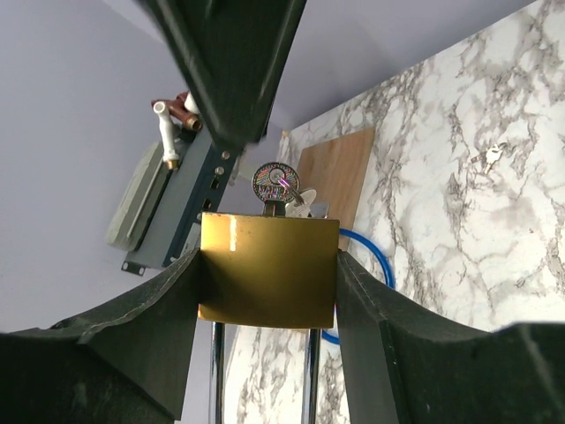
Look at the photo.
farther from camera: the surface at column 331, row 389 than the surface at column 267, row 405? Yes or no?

No.

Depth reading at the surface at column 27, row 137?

24.4 inches.

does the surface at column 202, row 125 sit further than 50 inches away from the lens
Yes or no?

No.

